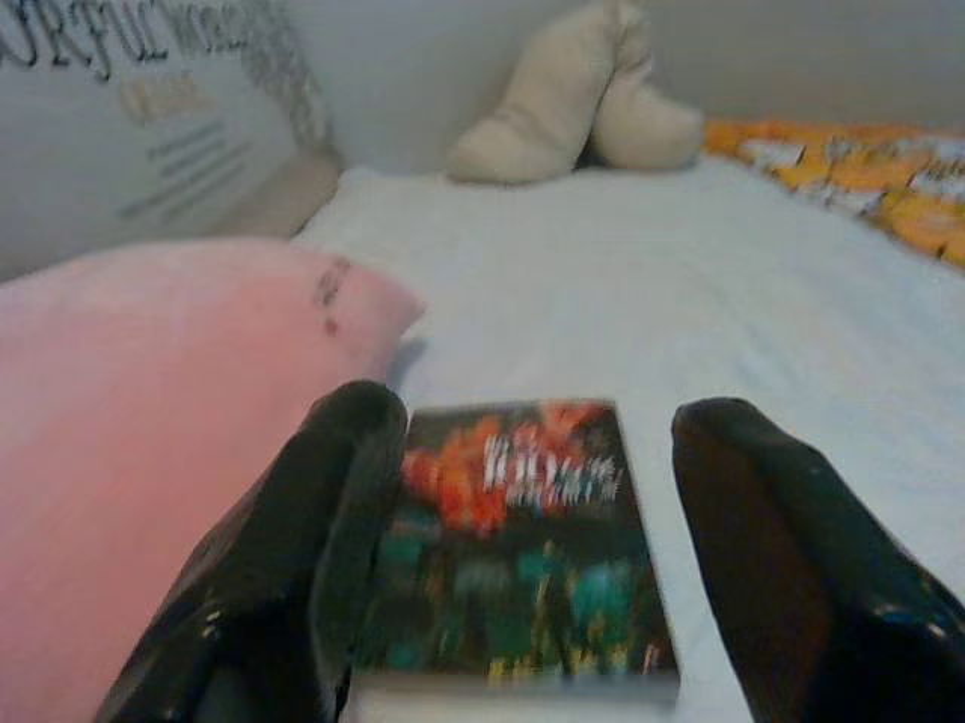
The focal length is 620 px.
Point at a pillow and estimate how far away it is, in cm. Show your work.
Pixel: (534, 136)
Edges: (513, 76), (588, 129)
Size in pixels = √((588 - 513)² + (129 - 76)²) = 92 px
True size ≈ 16.8 cm
Depth = focal length × true size / size in pixels = 620 × 16.8 / 92 = 113.2 cm
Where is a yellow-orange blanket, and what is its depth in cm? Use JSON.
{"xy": [896, 176], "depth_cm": 93.4}
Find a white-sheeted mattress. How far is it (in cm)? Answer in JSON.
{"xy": [652, 292], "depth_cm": 61.2}
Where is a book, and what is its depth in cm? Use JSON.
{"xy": [514, 583], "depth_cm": 28.8}
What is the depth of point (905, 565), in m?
0.062
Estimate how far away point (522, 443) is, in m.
0.377
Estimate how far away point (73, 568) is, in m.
0.191
